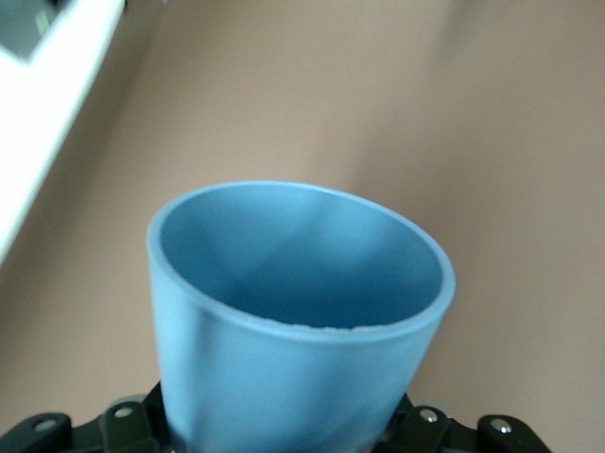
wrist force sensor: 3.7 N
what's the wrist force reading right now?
3.7 N
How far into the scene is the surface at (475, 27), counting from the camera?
The camera is 18.3 inches from the surface at (475, 27).
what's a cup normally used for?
Holding drinks.
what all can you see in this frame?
A blue cup, black gripper parts with screws, a plain brownish surface and a bright white area in the corner.
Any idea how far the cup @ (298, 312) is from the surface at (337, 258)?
1.7 inches
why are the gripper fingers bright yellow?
They're not, they're black.
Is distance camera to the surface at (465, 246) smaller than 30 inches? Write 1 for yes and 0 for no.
1
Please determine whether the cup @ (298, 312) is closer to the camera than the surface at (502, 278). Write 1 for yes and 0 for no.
1
